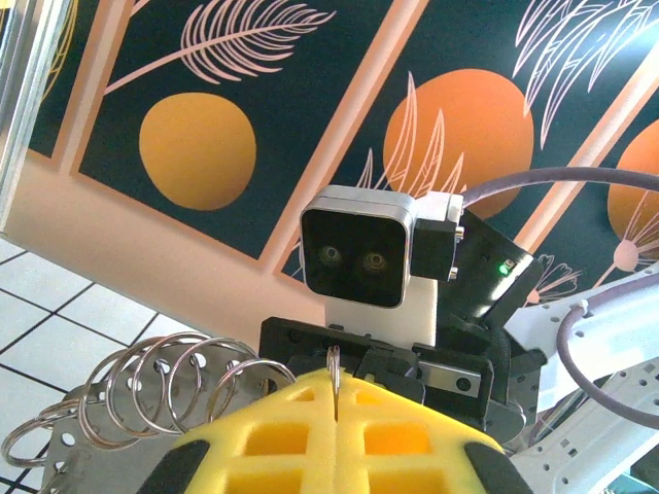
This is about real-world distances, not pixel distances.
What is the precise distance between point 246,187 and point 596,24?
0.545 meters

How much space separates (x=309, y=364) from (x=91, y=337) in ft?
1.472

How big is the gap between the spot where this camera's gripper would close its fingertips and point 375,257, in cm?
7.1

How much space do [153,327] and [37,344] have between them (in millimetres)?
144

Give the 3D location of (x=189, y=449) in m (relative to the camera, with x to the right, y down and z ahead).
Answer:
(-0.021, 0.031, 0.062)

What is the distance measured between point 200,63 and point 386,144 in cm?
29.2

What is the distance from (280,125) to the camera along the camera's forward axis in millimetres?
601

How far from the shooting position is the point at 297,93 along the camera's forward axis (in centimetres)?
58.6

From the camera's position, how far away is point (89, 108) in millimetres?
594

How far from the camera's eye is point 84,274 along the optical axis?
68.2 centimetres

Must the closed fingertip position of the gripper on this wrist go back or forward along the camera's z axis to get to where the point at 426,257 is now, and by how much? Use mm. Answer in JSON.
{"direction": "forward", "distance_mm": 64}

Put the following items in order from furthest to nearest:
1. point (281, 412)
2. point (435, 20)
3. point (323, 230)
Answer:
1. point (435, 20)
2. point (323, 230)
3. point (281, 412)

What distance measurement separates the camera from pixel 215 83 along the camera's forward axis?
58.2 cm

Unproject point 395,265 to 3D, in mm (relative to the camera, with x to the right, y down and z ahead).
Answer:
(26, 6, 154)

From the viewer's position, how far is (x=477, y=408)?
0.169 metres

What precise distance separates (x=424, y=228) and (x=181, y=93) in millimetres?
546

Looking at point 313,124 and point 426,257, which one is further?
point 313,124

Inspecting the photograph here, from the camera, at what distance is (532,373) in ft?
0.869

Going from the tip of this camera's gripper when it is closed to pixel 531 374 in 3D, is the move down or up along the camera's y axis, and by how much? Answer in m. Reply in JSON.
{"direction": "down", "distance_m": 0.048}

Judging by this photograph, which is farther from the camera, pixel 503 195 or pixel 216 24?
pixel 503 195

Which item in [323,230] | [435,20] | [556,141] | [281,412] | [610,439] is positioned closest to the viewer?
[281,412]

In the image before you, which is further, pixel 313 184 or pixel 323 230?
pixel 313 184

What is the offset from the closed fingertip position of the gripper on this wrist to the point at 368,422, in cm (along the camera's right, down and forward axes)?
(0.6, -0.4, -2.3)

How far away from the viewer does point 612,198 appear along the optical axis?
25.07 inches

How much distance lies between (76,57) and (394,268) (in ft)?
2.062

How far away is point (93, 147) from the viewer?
61.2 centimetres

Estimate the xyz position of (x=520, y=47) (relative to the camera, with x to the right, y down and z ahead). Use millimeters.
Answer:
(270, -282, 564)
